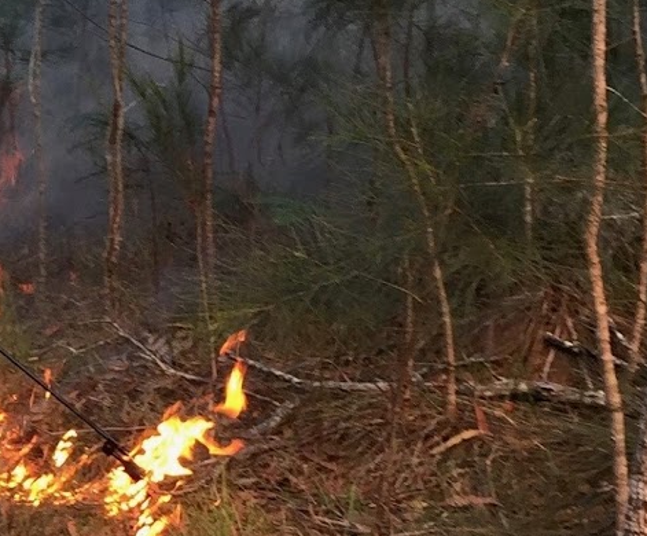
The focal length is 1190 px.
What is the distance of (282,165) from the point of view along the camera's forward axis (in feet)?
20.8

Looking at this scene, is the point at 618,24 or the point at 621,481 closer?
the point at 621,481

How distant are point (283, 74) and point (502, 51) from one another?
92.7 inches

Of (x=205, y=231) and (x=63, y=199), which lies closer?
(x=205, y=231)

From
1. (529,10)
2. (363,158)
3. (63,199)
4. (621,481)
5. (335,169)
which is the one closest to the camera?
(621,481)

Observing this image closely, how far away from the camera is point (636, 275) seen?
3.93 meters

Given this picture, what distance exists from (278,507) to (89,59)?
13.7 feet

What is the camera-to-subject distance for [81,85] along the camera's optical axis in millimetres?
7020

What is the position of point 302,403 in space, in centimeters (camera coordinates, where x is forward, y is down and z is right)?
(405, 45, -7)

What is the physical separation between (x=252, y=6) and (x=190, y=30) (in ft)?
2.76

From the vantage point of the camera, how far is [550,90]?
164 inches

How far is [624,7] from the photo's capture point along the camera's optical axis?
14.8 ft

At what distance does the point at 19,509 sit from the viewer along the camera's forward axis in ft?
11.1

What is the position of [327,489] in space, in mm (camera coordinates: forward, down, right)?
(3595, 652, 7)

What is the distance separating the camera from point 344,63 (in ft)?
19.5

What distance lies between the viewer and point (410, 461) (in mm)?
3595

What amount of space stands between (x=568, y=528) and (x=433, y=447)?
0.59 metres

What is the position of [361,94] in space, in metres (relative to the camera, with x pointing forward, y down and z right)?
(3.81, -0.56, 0.12)

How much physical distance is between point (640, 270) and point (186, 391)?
1.64 metres

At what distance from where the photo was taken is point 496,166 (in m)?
3.64

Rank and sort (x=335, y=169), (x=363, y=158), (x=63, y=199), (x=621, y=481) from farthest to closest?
(x=63, y=199) → (x=335, y=169) → (x=363, y=158) → (x=621, y=481)

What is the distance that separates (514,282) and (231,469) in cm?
112
